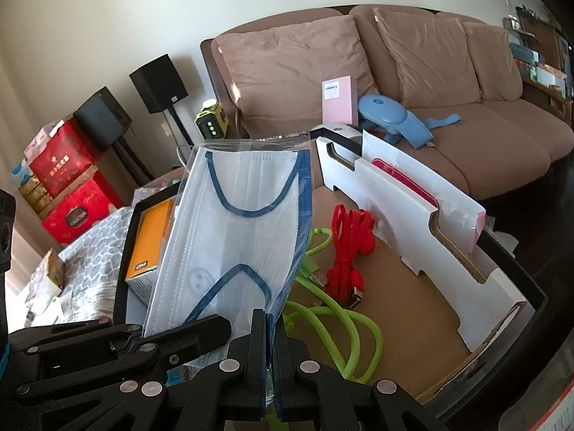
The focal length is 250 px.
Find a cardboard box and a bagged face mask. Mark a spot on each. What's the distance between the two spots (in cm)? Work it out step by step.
Cardboard box: pixel (142, 275), depth ≈ 20.1 cm
Bagged face mask: pixel (243, 221), depth ≈ 16.7 cm
Offset across the image ≈ 10.2 cm
Depth offset = 20.1 - 16.7 = 3.4 cm
Total distance = sqrt(offset across the image^2 + depth offset^2) = sqrt(10.2^2 + 3.4^2) = 10.8 cm
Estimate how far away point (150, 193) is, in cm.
84.6
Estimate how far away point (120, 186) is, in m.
0.88
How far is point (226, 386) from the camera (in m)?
0.07
